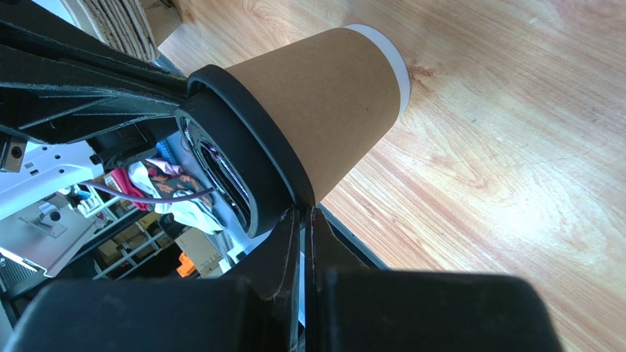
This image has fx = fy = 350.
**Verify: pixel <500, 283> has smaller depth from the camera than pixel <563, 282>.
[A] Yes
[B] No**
[A]

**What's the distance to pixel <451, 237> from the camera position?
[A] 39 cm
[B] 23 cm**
[B]

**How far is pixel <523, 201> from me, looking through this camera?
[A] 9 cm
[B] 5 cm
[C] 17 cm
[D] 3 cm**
[C]

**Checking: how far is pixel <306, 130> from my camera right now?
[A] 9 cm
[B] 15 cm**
[B]

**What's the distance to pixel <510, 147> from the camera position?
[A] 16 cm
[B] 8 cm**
[A]

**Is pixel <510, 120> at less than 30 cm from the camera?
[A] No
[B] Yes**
[B]

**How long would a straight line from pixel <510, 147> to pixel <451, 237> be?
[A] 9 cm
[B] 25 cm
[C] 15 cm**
[A]

